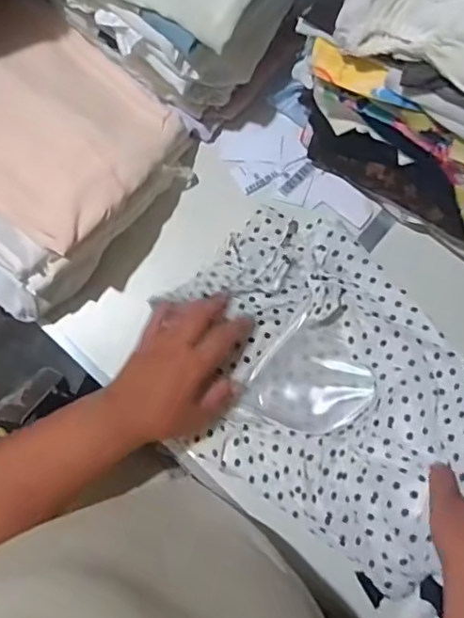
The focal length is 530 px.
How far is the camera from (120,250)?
1.880 feet

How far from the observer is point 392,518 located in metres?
0.541

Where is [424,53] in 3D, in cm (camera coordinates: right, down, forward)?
(15.0, -20.0, 40.0)

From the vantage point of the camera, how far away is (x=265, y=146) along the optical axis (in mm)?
611

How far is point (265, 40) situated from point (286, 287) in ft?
0.873

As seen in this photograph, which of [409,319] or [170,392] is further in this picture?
[409,319]

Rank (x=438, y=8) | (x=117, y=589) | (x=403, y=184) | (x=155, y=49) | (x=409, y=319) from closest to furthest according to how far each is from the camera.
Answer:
(x=117, y=589)
(x=438, y=8)
(x=155, y=49)
(x=403, y=184)
(x=409, y=319)

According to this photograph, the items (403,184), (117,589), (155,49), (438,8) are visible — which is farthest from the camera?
(403,184)

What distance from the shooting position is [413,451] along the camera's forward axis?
22.06 inches

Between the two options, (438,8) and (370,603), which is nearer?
(438,8)

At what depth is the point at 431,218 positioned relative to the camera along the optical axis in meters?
0.566

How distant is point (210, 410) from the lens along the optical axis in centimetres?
52.6

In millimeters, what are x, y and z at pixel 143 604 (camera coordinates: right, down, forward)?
(-46, 149, 295)

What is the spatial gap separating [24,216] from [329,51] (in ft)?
1.045

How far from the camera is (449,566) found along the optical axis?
0.453 m

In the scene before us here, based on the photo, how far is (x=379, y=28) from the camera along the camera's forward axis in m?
0.416

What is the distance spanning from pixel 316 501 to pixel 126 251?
0.320 m

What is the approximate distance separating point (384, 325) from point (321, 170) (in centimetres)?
18.9

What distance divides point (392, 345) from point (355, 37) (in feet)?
1.037

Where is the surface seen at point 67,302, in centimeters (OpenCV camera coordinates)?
(-17.5, -0.9, 56.0)

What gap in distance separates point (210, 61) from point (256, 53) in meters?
0.071

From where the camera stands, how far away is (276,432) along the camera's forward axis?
1.879 feet

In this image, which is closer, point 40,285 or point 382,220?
point 40,285
